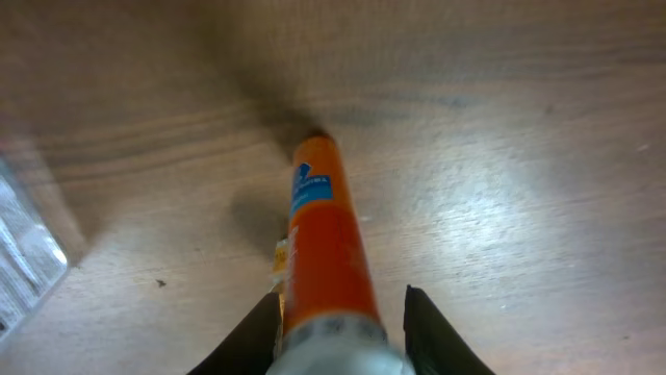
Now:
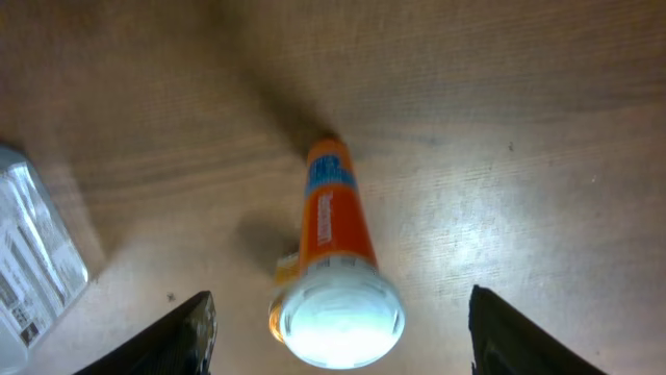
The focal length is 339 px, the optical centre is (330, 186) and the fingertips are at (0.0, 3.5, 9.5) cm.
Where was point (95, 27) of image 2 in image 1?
out of view
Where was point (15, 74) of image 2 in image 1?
out of view
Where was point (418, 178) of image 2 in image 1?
[438, 147]
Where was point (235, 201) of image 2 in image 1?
[226, 177]
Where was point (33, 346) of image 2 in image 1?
[4, 339]
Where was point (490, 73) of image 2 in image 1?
[532, 17]
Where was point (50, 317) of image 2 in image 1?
[21, 308]
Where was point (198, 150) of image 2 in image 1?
[180, 118]
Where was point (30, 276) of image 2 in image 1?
out of view
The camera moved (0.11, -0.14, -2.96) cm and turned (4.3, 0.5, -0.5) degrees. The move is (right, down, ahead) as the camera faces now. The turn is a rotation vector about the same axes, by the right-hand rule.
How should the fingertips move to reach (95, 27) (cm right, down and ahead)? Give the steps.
Same point in image 1: out of view, so can't triangulate
Depth by eye ~ 18.1 cm
Right of the camera ~ -12.7 cm
Down from the camera ~ -8.6 cm
From the fingertips = (right, down, depth) - fingertips = (-12.7, -8.6, 18.1) - (0.0, 3.5, 9.5) = (-12.7, -12.1, 8.6) cm
Would closing now pinch that exact spot? no
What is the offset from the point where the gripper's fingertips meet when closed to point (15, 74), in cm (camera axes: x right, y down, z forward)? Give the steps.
Same point in image 1: out of view, so can't triangulate
Depth by eye ~ 18.9 cm
Right of the camera ~ -17.8 cm
Down from the camera ~ -6.3 cm
From the fingertips = (right, down, depth) - fingertips = (-17.8, -6.3, 18.9) - (0.0, 3.5, 9.5) = (-17.8, -9.8, 9.4) cm
Would closing now pinch that exact spot? no
